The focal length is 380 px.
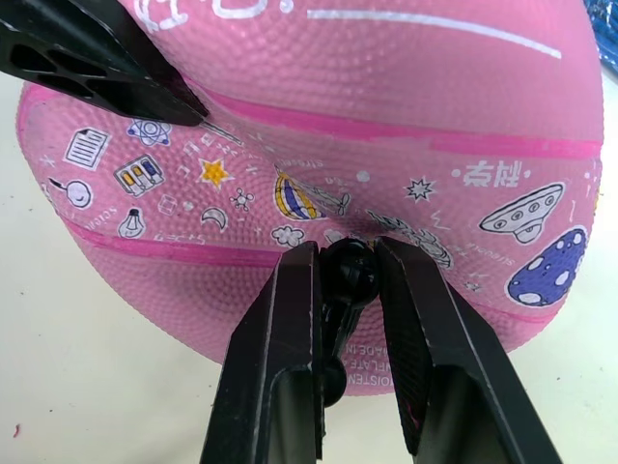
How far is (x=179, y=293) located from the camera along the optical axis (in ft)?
0.346

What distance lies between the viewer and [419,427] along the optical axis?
0.214 ft

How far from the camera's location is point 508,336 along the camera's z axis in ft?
0.336

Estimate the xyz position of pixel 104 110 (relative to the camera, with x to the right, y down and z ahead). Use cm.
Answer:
(-5.2, -3.0, 9.6)

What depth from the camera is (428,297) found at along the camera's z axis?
73 millimetres

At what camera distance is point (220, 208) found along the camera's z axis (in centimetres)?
10.4

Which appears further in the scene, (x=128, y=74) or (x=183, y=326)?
(x=183, y=326)

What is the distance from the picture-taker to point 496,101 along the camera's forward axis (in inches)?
2.63

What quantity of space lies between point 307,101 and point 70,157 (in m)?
0.070

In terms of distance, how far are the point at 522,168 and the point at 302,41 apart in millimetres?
49

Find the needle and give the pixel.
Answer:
[350, 272]

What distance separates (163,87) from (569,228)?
0.094 m

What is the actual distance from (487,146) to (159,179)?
79mm

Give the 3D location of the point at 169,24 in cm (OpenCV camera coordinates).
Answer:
(-2.5, -3.7, 6.8)

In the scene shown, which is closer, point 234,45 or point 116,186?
point 234,45

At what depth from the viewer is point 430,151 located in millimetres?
71

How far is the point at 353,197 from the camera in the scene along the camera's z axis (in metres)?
0.087
